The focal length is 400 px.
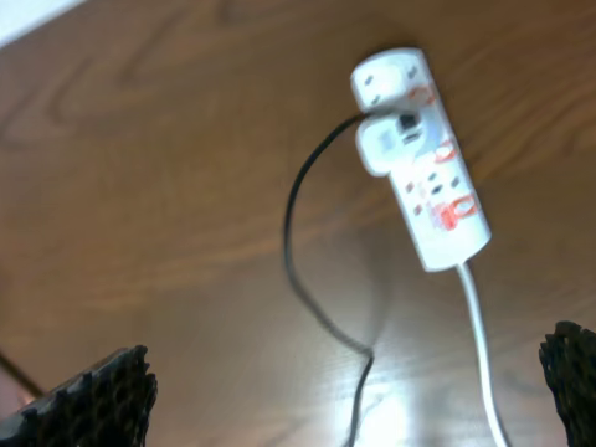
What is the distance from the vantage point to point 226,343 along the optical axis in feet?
1.500

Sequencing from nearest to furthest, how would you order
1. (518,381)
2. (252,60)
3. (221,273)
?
(518,381) < (252,60) < (221,273)

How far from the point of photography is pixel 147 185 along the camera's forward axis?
0.471 meters

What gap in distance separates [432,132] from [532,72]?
0.122 metres

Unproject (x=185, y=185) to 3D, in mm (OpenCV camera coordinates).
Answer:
(-123, -42, 457)

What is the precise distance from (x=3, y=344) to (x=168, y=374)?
23.9 centimetres

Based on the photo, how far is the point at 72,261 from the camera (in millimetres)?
508

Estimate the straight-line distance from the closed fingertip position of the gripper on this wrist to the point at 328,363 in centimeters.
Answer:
35.0

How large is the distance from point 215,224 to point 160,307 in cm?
12.0

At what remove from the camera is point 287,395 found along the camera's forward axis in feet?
1.446

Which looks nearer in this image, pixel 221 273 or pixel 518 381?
pixel 518 381

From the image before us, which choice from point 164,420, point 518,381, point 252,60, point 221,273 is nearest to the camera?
point 518,381

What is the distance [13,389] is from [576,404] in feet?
2.133

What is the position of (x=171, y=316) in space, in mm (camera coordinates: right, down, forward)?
(-143, 106, 475)

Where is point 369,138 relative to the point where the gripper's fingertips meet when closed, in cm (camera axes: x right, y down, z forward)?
(5.4, -10.7, 24.6)

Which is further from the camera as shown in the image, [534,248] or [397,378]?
[397,378]

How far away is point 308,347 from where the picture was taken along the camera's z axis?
430 millimetres

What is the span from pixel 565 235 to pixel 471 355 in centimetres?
14.5

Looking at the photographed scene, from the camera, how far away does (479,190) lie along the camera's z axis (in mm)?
370

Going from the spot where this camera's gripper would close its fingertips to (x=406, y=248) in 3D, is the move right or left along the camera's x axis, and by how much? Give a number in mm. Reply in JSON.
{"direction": "right", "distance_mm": 100}

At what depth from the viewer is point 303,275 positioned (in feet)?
1.397

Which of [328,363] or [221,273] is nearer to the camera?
[328,363]

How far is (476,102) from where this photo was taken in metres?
0.365

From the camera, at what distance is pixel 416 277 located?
0.392 metres

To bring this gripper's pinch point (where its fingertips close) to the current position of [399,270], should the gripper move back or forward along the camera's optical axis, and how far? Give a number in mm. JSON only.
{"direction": "forward", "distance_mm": 302}

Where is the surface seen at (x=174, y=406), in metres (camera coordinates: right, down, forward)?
(-0.143, 0.214, 0.483)

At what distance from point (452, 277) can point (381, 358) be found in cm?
11.0
